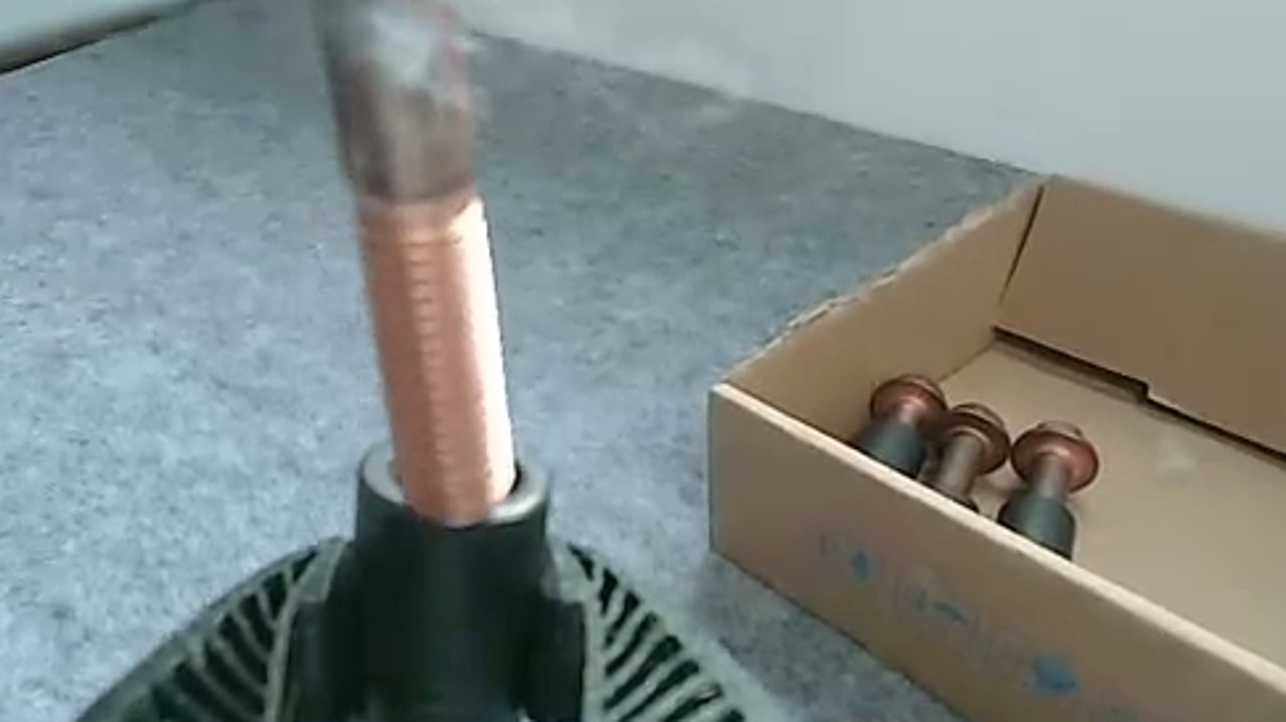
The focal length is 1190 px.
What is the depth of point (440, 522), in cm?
10.3
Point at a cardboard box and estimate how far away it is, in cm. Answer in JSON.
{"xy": [1160, 670], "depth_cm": 21.4}
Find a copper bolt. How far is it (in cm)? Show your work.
Location: (972, 437)
Opposite edges: (936, 433), (994, 469)
Size in pixels = sqrt((994 - 936)**2 + (469 - 433)**2) = 68 px
True size ~ 1.7 cm
Depth = focal length * true size / size in pixels = 1190 * 1.7 / 68 = 29.8 cm
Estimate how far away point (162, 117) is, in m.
0.58
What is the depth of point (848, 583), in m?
0.27
